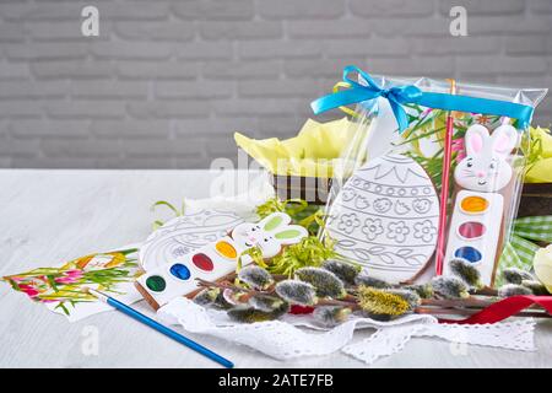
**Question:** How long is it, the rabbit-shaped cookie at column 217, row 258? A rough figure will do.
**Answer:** 0.15 meters

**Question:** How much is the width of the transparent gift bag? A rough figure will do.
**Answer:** 0.20 meters

